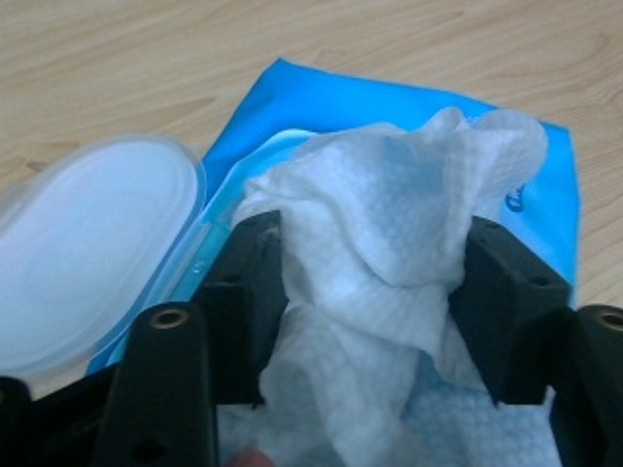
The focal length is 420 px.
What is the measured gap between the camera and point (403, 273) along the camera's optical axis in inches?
3.77

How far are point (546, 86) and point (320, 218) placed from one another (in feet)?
0.697

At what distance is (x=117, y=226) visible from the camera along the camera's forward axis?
0.193 meters

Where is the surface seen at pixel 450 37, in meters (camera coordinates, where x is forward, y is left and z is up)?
(0.262, -0.088, 0.124)

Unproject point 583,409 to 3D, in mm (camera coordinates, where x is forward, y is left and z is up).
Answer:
(61, -40, -26)

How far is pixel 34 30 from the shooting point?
10.07 inches

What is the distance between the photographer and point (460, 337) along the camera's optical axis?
0.090 meters

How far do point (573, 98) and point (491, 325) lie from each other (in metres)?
0.222

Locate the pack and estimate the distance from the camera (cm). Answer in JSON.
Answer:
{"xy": [557, 176], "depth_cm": 13.4}

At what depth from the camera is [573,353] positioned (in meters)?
0.065

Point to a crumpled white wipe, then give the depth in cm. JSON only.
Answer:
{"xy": [382, 195], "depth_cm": 10.5}

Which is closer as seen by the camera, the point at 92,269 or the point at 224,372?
the point at 224,372

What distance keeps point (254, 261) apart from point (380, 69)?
20.2cm

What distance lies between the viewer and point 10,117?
222mm

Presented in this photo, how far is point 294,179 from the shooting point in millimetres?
112

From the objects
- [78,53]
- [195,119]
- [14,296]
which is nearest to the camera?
[14,296]

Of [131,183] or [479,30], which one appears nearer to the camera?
[131,183]

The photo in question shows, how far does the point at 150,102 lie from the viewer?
230mm

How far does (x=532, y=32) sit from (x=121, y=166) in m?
0.263
